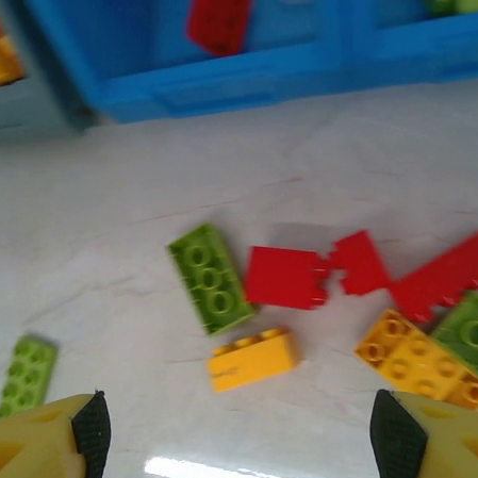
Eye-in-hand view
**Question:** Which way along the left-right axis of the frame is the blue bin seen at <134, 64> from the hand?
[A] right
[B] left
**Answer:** [B]

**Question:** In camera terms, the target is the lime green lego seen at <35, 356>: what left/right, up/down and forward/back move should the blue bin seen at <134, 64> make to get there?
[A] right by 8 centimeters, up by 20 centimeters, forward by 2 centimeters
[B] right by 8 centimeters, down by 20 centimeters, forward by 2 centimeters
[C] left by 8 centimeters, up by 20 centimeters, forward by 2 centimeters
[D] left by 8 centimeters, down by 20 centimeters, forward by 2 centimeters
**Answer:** [D]

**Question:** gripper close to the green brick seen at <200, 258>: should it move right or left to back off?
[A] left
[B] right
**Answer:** [B]

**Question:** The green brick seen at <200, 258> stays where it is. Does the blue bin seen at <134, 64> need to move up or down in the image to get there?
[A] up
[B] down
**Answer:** [B]

